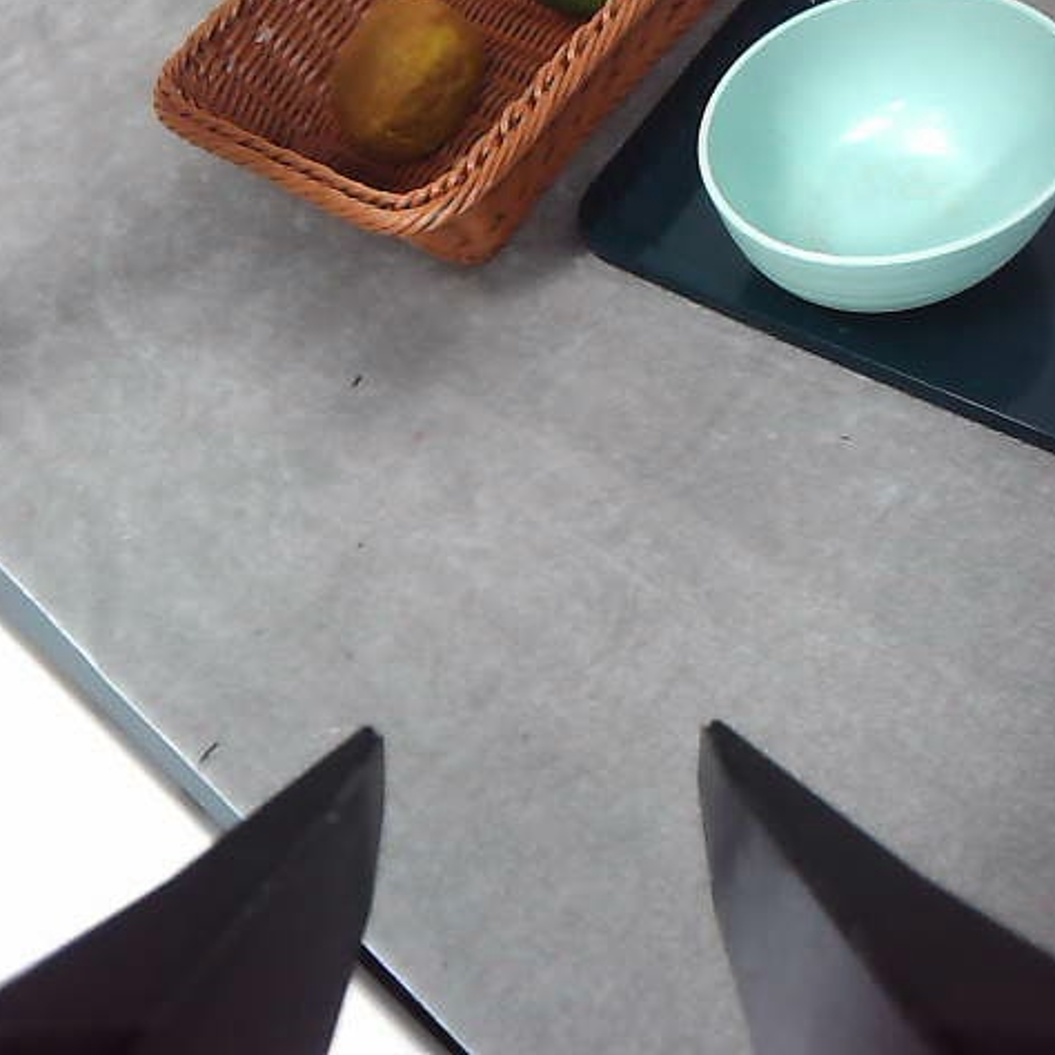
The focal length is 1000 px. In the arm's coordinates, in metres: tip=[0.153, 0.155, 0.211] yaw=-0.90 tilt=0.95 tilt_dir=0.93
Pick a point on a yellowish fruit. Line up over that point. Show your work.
Yellowish fruit: pixel (410, 72)
Going straight down, the gripper lands at: (764, 960)
Gap right in the picture ≈ -0.099 m
Gap up in the picture ≈ 0.335 m
Picture right, in the arm's axes = (cos(yaw), sin(yaw)) = (cos(-0.90), sin(-0.90)) = (0.622, -0.783)
Picture up, in the arm's axes = (-sin(yaw), cos(yaw)) = (0.783, 0.622)
Move = gap right * picture right + gap up * picture up = -0.099 * (0.622, -0.783) + 0.335 * (0.783, 0.622) = (0.201, 0.286) m
Target = tip + move = (0.153, 0.155) + (0.201, 0.286) = (0.354, 0.441) m
Length of the move = sqrt(0.201^2 + 0.286^2) = 0.350 m
Lined up before moving (within 0.02 m)? 0.350 >= 0.02, so no
